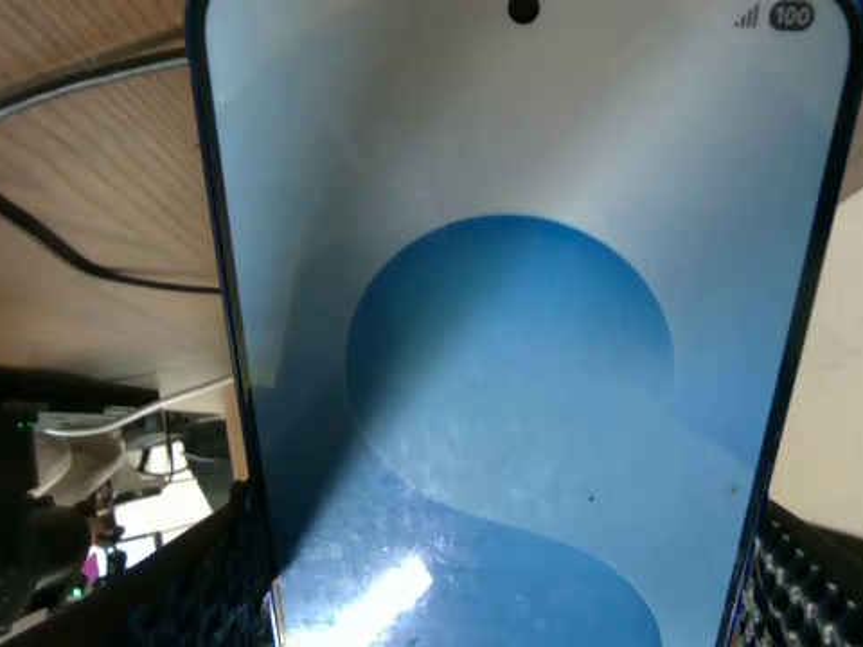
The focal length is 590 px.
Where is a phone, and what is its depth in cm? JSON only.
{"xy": [524, 178], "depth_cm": 7.1}
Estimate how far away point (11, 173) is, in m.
0.208
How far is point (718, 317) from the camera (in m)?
0.076
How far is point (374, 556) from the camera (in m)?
0.090
